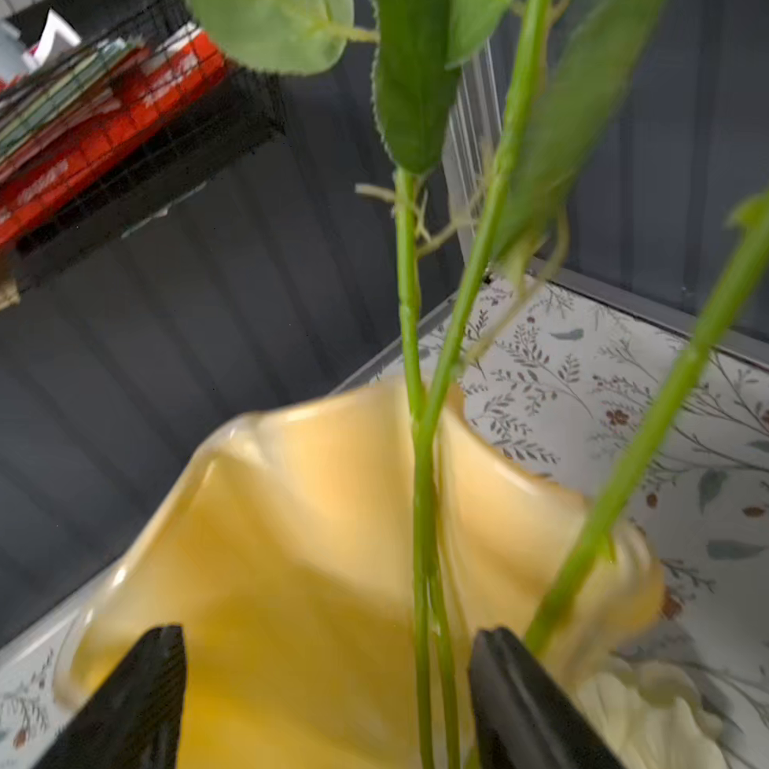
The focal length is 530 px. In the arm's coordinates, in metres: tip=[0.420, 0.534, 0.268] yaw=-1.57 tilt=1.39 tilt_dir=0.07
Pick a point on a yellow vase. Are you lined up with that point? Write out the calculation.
Yellow vase: at (270, 553)
Spot straight below the gripper: below the image
Gap right in the image: about -0.041 m
Gap up in the image: about 0.055 m
Image right, in the arm's axes = (cos(yaw), sin(yaw)) = (cos(-1.57), sin(-1.57)) = (0.001, -1.000)
Image up, in the arm's axes = (-sin(yaw), cos(yaw)) = (1.000, 0.001)
Move = gap right * image right + gap up * image up = -0.041 * (0.001, -1.000) + 0.055 * (1.000, 0.001) = (0.055, 0.041) m
Target = tip + move = (0.420, 0.534) + (0.055, 0.041) = (0.475, 0.575) m
Length of the move = sqrt(0.055^2 + 0.041^2) = 0.069 m
Lined up (within 0.02 m)? 0.069 >= 0.02, so no
